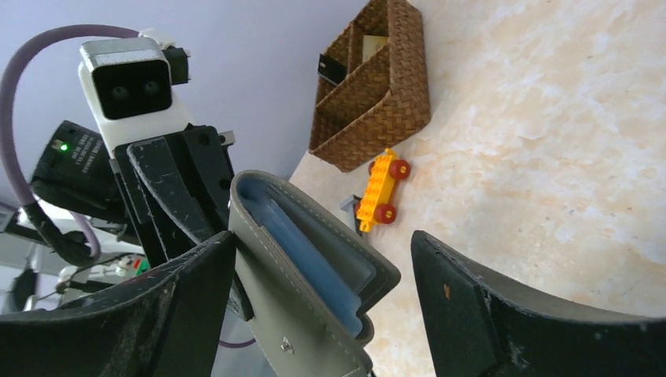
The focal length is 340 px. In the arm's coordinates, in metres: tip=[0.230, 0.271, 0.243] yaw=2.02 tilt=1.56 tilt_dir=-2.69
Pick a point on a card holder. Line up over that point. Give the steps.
Card holder: at (315, 286)
Where the gripper would land: (324, 237)
Offset right in the image ≈ 0.011 m (measured parallel to the ground, though from here the point appears left of the landing spot)
Offset up in the image ≈ -0.030 m
Image right, in the arm's axes = (cos(yaw), sin(yaw)) = (cos(2.02), sin(2.02)) = (-0.434, 0.901)
Image up, in the arm's axes = (-sin(yaw), cos(yaw)) = (-0.901, -0.434)
Move = offset right × image right + offset up × image up = 0.011 × (-0.434, 0.901) + (-0.030) × (-0.901, -0.434) = (0.022, 0.023) m
Target = tip + move = (0.230, 0.271) + (0.022, 0.023) = (0.252, 0.294) m
Distance to move = √(0.022² + 0.023²) = 0.032 m
Lined up already (within 0.02 m)? 0.032 ≥ 0.02, so no
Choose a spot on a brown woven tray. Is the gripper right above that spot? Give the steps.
Brown woven tray: at (375, 114)
Where the gripper would land: (324, 237)
Offset right in the image ≈ -0.081 m (measured parallel to the ground, though from here the point appears right of the landing spot)
Offset up in the image ≈ 0.292 m
Image right, in the arm's axes = (cos(yaw), sin(yaw)) = (cos(2.02), sin(2.02)) = (-0.434, 0.901)
Image up, in the arm's axes = (-sin(yaw), cos(yaw)) = (-0.901, -0.434)
Move = offset right × image right + offset up × image up = -0.081 × (-0.434, 0.901) + 0.292 × (-0.901, -0.434) = (-0.228, -0.200) m
Target = tip + move = (0.230, 0.271) + (-0.228, -0.200) = (0.002, 0.071) m
Distance to move = √((-0.228)² + (-0.200)²) = 0.303 m
Lined up (within 0.02 m)? 0.303 ≥ 0.02, so no
